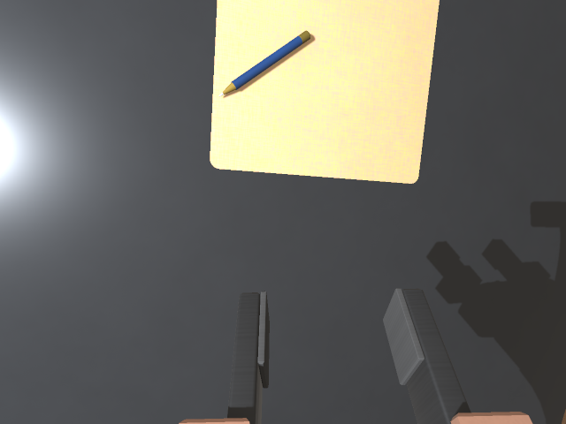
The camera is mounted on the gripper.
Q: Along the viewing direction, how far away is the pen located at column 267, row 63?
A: approximately 329 mm
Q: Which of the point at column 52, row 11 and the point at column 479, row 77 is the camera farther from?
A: the point at column 479, row 77
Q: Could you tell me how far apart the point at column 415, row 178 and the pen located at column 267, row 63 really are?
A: approximately 234 mm
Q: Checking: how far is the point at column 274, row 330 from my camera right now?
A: approximately 380 mm
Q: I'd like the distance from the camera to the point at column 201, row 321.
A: approximately 355 mm
